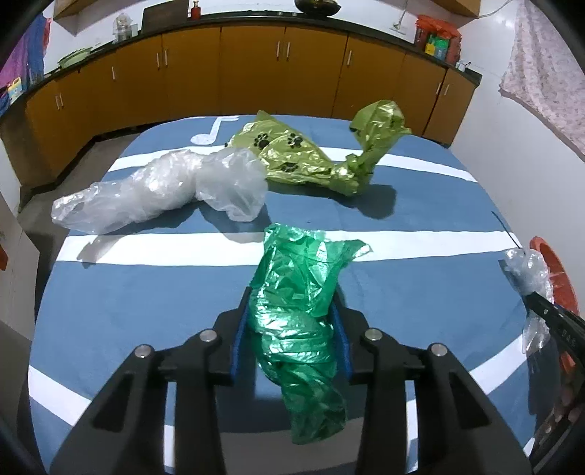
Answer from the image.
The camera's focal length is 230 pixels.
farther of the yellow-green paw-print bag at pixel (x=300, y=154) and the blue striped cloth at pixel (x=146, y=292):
The yellow-green paw-print bag.
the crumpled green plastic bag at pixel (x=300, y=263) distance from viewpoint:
12 centimeters.
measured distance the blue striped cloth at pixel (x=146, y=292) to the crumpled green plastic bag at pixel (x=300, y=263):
10 centimeters.
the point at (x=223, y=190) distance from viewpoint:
14 centimeters.
